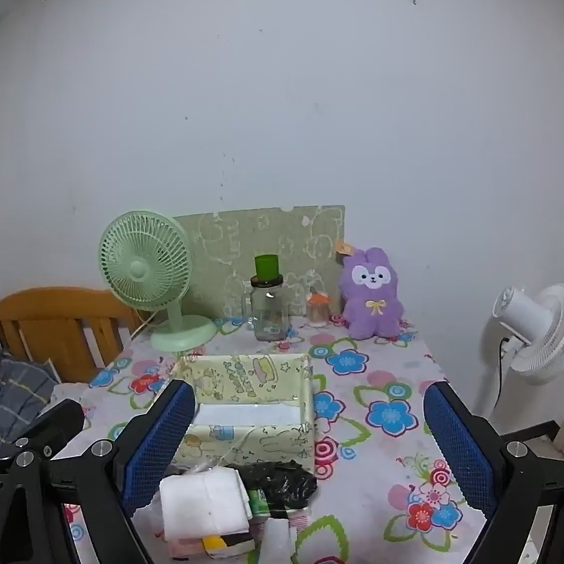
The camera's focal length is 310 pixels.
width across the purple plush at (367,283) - 119 mm.
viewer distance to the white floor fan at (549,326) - 599 mm.
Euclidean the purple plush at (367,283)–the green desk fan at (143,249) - 474 mm.
